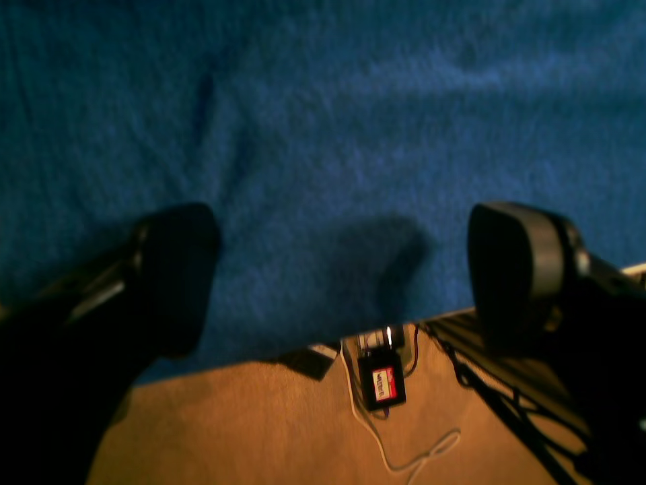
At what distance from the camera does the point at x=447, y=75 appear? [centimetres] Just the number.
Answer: 12.8
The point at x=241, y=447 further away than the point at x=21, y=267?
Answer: yes
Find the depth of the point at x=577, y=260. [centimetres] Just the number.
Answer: 6.5
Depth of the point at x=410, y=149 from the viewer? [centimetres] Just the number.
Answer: 12.8
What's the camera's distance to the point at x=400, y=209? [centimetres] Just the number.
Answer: 12.8
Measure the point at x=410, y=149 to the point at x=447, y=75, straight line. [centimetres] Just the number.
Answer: 3.0
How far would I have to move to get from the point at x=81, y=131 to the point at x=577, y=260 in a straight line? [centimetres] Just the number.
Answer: 12.9
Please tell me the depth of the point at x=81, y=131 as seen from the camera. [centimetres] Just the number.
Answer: 10.8
